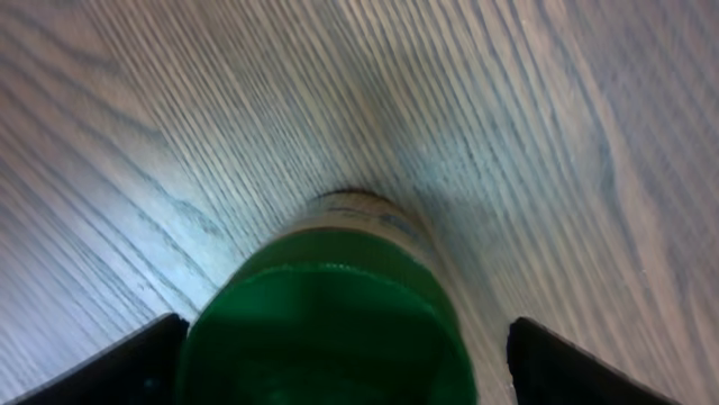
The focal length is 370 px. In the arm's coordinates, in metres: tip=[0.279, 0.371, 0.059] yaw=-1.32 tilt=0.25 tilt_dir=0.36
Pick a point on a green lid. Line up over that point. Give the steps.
Green lid: pixel (326, 330)
Spot straight below the gripper: (355, 335)
Error right in the image ~ -0.006 m
Error up in the image ~ 0.011 m
Image right, in the arm's axes = (cos(yaw), sin(yaw)) = (cos(-1.32), sin(-1.32)) = (0.248, -0.969)
Image up, in the arm's axes = (-sin(yaw), cos(yaw)) = (0.969, 0.248)
Move = error right * image right + error up * image up = -0.006 * (0.248, -0.969) + 0.011 * (0.969, 0.248) = (0.009, 0.009) m
Target = tip + move = (0.279, 0.371) + (0.009, 0.009) = (0.288, 0.380) m
Distance to move = sqrt(0.009**2 + 0.009**2) = 0.013 m
Lined up to begin with (within 0.02 m)? 0.013 < 0.02, so yes
